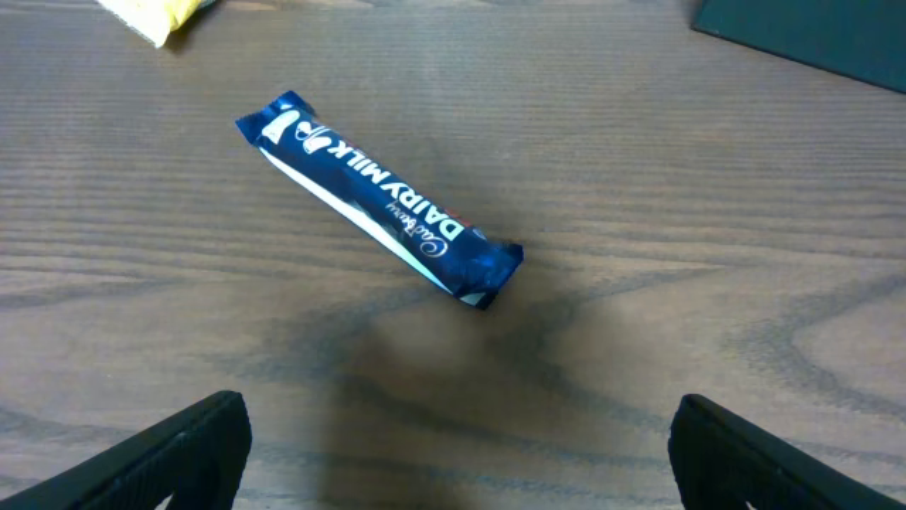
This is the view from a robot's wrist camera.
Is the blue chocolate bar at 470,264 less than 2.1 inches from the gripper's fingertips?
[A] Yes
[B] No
B
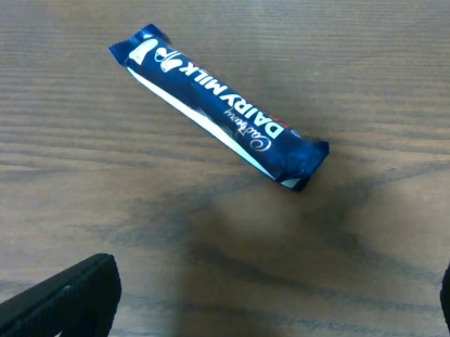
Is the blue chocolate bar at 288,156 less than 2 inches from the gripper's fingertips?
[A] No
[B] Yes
A
